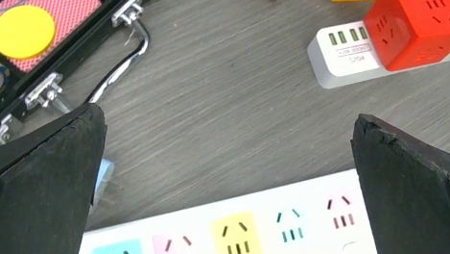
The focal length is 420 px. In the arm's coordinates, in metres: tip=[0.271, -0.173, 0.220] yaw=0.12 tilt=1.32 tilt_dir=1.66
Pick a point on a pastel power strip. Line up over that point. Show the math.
Pastel power strip: at (215, 249)
Spot straight below the gripper: (203, 206)
Offset right in the image ≈ 0.009 m
Offset up in the image ≈ -0.034 m
Image right, in the arm's axes = (cos(yaw), sin(yaw)) = (cos(0.12), sin(0.12)) = (0.993, 0.120)
Image up, in the arm's axes = (-sin(yaw), cos(yaw)) = (-0.120, 0.993)
Move = offset right × image right + offset up × image up = 0.009 × (0.993, 0.120) + (-0.034) × (-0.120, 0.993) = (0.013, -0.033) m
New position = tip + move = (0.271, -0.173) + (0.013, -0.033) = (0.284, -0.206) m
Length of the move = √(0.013² + (-0.033)²) = 0.035 m
Already lined up (within 0.02 m)? 0.035 ≥ 0.02, so no
